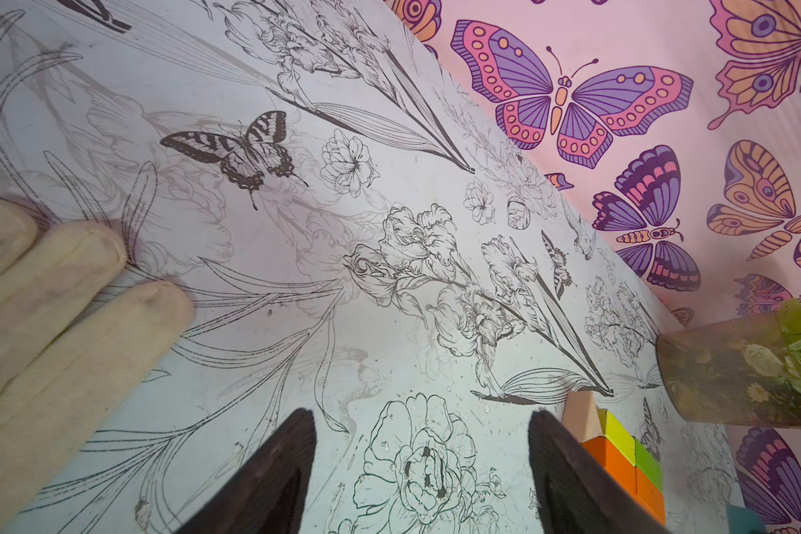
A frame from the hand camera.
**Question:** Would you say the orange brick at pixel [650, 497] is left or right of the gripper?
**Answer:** That's right.

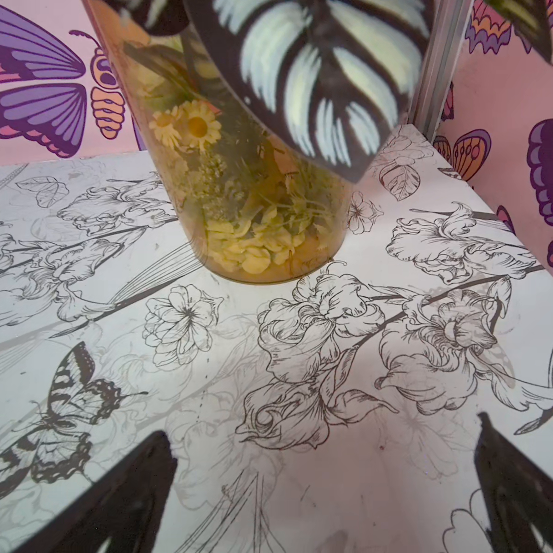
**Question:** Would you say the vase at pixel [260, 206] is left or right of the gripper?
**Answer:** That's left.

